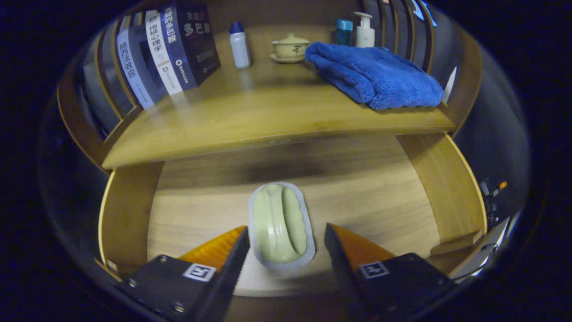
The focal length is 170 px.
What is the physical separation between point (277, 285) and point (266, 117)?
0.229m

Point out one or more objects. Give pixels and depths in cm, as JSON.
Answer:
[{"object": "open drawer", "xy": [366, 190], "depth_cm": 23.7}]

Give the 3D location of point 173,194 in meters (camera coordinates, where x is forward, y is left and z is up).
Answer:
(0.248, 0.204, -0.067)

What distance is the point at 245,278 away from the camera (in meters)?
0.159

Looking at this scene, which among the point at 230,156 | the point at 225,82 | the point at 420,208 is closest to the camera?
the point at 420,208

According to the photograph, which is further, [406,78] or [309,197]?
[309,197]

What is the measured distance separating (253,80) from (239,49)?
12.5 centimetres

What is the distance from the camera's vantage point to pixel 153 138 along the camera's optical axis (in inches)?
6.30

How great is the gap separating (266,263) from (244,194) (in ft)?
0.404

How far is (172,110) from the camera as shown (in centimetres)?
20.2

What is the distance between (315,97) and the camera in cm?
19.1

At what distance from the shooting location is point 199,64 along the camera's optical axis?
246 millimetres

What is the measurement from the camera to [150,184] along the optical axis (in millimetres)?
239

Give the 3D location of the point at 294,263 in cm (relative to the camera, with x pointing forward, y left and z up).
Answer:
(16.3, -0.9, -14.0)

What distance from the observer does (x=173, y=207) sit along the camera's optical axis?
232 millimetres

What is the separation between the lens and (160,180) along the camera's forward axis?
0.881 feet

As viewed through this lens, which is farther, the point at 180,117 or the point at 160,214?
the point at 160,214

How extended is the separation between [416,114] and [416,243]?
219mm
